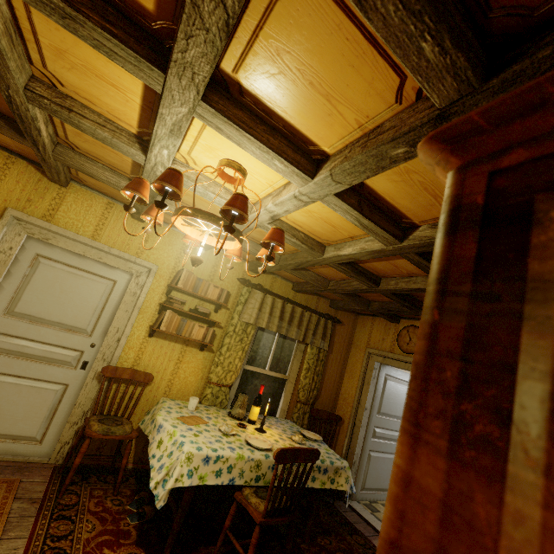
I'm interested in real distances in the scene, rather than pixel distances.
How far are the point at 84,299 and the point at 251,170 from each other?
103 inches

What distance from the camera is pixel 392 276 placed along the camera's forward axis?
2.95 metres

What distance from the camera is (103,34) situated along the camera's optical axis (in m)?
1.09

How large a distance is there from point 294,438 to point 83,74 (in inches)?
151

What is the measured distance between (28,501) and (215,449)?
1.65 meters

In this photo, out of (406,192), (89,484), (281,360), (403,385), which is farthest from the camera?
(403,385)

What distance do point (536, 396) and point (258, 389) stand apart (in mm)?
4391

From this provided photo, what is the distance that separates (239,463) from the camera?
2.49m

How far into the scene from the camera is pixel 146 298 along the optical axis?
11.4 feet

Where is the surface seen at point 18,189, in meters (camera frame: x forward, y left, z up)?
(2.90, 2.70, 0.92)

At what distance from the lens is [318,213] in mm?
2148

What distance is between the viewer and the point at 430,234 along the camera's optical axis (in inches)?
70.6

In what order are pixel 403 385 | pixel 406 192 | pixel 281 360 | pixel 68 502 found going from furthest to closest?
pixel 403 385
pixel 281 360
pixel 68 502
pixel 406 192

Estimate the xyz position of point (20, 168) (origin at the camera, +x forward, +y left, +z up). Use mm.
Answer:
(2914, 2700, 1143)

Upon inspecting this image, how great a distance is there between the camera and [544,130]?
28 centimetres

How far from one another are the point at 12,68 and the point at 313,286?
138 inches

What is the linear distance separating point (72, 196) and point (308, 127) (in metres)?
3.04

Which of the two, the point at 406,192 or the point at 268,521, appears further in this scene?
the point at 268,521

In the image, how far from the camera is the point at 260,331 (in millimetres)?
4312

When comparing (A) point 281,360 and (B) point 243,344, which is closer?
(B) point 243,344

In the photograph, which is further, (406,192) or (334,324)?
(334,324)

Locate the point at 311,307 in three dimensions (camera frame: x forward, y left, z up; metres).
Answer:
(4.76, -0.59, -0.53)

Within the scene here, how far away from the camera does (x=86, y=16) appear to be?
41.4 inches
